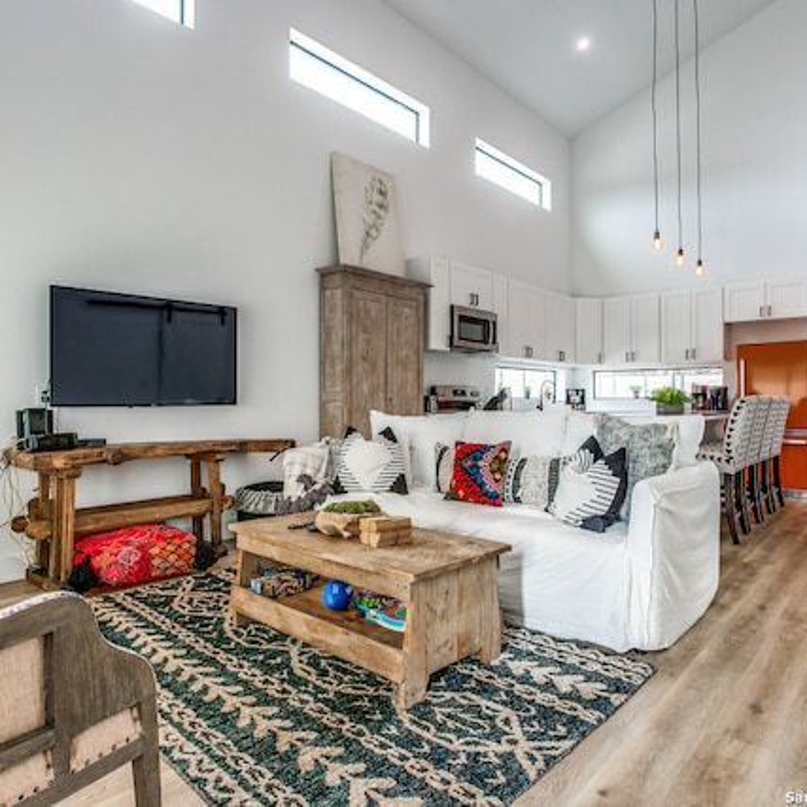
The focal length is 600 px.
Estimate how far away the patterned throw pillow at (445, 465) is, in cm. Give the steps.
Edge pixels: (446, 444), (441, 493)
Actual size ≈ 29.3 cm
Size in pixels = sqrt((446 - 441)^2 + (493 - 444)^2) = 49 px
Distance from the camera = focal length * actual size / size in pixels = 600 * 29.3 / 49 = 358.8 cm
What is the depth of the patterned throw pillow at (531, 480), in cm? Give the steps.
Edge pixels: (504, 483), (558, 483)
Actual size ≈ 28.4 cm
Size in pixels = 558 - 504 = 54 px
Distance from the camera = focal length * actual size / size in pixels = 600 * 28.4 / 54 = 315.6 cm
